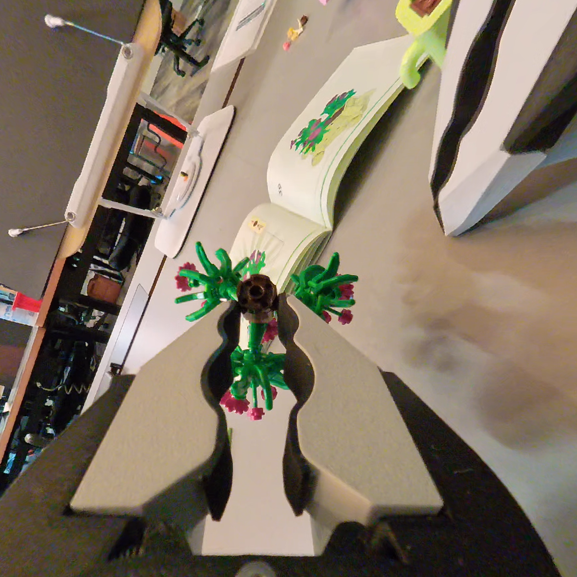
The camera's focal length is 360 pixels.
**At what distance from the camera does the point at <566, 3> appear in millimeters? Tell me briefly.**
Roughly 99 mm.

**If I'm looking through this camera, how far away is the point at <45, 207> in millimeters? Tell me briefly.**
I'd say 452 mm.

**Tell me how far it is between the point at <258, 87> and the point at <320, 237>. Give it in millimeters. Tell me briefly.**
314 mm

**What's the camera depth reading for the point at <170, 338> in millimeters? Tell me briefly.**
438 mm from the camera.

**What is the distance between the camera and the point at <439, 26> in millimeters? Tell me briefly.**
Looks like 191 mm.

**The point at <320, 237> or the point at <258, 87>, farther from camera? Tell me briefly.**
I'd go with the point at <258, 87>.

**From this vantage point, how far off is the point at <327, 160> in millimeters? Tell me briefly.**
Roughly 255 mm.

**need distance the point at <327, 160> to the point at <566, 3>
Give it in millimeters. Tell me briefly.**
About 163 mm.

